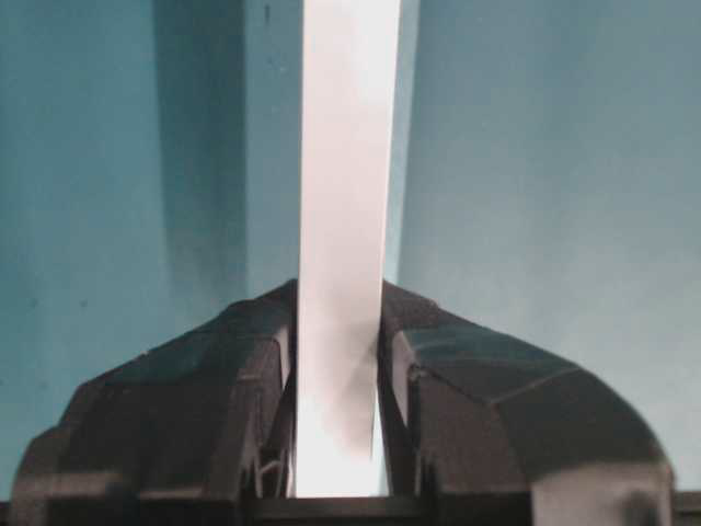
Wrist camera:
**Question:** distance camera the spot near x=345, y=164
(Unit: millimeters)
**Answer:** 117

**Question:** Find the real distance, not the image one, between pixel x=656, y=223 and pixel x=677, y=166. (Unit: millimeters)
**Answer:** 24

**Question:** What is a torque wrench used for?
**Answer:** A torque wrench is used to tighten a nut or bolt to a set amount of turning force.

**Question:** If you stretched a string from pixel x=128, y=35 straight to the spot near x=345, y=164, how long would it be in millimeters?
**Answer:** 174

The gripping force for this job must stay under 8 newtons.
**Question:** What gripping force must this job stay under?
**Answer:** The gripping force must stay under 8 newtons.

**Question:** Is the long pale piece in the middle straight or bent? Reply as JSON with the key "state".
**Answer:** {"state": "straight"}

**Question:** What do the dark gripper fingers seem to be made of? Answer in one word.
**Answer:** Plastic

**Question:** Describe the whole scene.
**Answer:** Two dark gripper fingers reach in from the bottom of the photo, one on each side of a long, pale strip that runs up to the top edge. Behind them is a plain blue-green background with a darker vertical band on the left. The picture is slightly blurry.

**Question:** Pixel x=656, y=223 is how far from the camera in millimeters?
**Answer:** 281

